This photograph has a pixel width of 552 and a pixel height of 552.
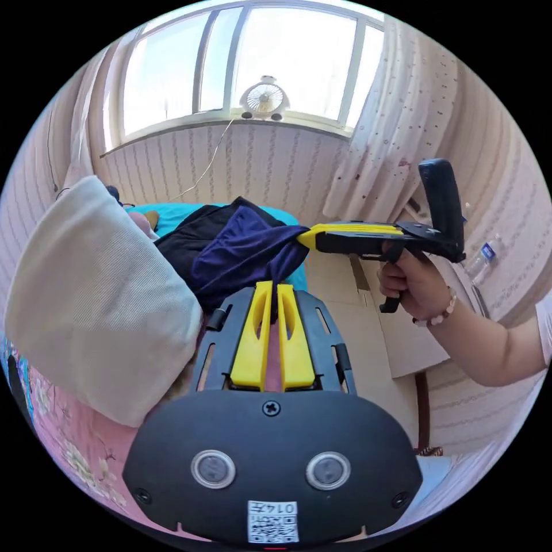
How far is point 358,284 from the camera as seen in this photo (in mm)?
1351

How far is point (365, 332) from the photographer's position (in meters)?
1.089

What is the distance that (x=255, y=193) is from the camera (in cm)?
116.2

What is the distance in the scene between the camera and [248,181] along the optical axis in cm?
108.8

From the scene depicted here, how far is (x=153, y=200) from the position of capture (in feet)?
3.830

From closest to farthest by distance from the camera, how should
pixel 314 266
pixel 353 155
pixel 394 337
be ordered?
1. pixel 353 155
2. pixel 394 337
3. pixel 314 266

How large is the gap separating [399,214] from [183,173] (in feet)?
5.742

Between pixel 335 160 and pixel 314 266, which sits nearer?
pixel 335 160

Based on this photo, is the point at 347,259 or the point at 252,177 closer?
the point at 252,177

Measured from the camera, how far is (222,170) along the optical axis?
1.010 metres

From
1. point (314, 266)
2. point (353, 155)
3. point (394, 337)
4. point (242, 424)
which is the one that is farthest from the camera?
point (314, 266)

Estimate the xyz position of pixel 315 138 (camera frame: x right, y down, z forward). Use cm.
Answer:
(24.4, -93.6, 79.4)

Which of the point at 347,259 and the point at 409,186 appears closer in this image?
the point at 409,186

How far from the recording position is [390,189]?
0.817 metres

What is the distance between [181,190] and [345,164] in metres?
1.306

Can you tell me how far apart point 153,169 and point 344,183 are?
1.547m

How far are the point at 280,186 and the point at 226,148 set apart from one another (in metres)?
0.491

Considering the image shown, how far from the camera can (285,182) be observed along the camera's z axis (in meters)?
1.075

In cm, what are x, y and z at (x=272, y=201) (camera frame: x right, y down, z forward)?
(-4.7, -64.3, 121.0)

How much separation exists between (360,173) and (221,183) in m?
1.031

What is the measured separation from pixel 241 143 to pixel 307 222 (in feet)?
2.663

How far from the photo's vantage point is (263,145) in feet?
2.831

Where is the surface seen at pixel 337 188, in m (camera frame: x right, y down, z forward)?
(0.404, -0.632, 0.958)
